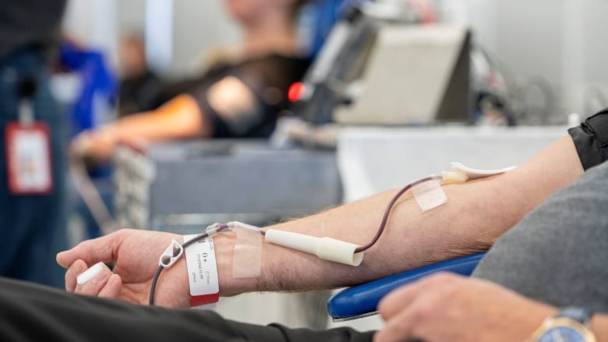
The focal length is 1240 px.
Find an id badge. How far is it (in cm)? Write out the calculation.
Pixel: (29, 159)
Edges: (26, 125), (32, 194)
Apparent size = √((32 - 26)² + (194 - 125)²) = 69 px
Real size ≈ 11.7 cm
Depth = focal length · real size / apparent size = 1240 · 11.7 / 69 = 210.3 cm
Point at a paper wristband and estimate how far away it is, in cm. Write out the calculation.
Pixel: (202, 271)
Edges: (196, 234), (205, 304)
Apparent size = √((205 - 196)² + (304 - 234)²) = 71 px
Real size ≈ 6.7 cm
Depth = focal length · real size / apparent size = 1240 · 6.7 / 71 = 117.0 cm
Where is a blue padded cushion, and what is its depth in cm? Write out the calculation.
Pixel: (390, 283)
Edges: (327, 309), (485, 253)
Apparent size = √((485 - 327)² + (309 - 253)²) = 168 px
Real size ≈ 15.0 cm
Depth = focal length · real size / apparent size = 1240 · 15.0 / 168 = 110.7 cm
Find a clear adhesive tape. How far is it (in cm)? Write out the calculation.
Pixel: (247, 251)
Edges: (245, 224), (248, 277)
Apparent size = √((248 - 245)² + (277 - 224)²) = 53 px
Real size ≈ 5.2 cm
Depth = focal length · real size / apparent size = 1240 · 5.2 / 53 = 121.7 cm
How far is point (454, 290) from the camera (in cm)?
92.9
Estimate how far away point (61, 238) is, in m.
2.20
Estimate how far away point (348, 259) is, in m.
1.17
